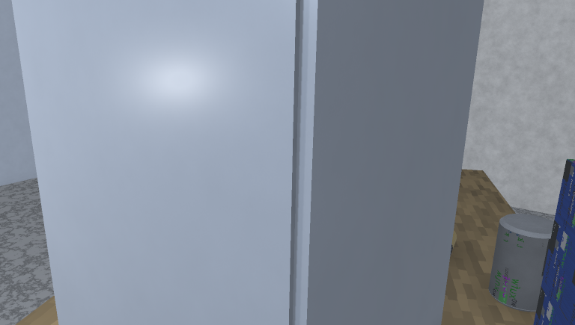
distance camera the spot at pixel [485, 220]
Report lengths in meters. -> 0.871 m
distance camera the can located at [519, 260]
Report lengths in meters. -> 0.557 m
distance camera the spot at pixel [527, 250]
Report lengths in meters. -> 0.550 m
